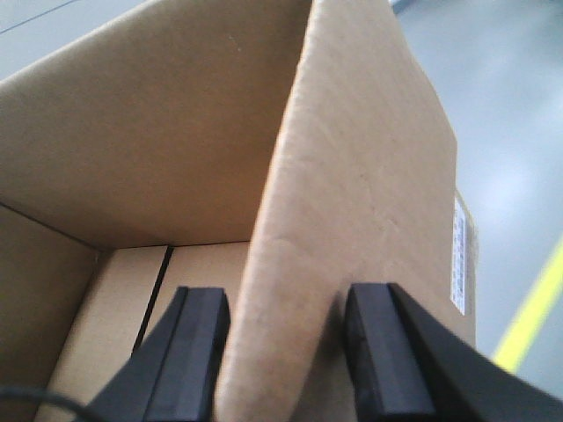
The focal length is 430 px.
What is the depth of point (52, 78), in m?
0.21
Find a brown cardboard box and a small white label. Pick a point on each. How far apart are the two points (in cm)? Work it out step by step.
Brown cardboard box: at (235, 113), depth ≈ 21.3 cm
Small white label: at (460, 236), depth ≈ 22.5 cm
Difference in the image plane ≈ 13.1 cm
Depth difference = 22.5 − 21.3 = 1.2 cm
Distance = √(difference in the image plane² + depth difference²) = √(13.1² + 1.2²) = 13.2 cm
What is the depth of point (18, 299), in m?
0.38
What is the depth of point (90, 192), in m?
0.34
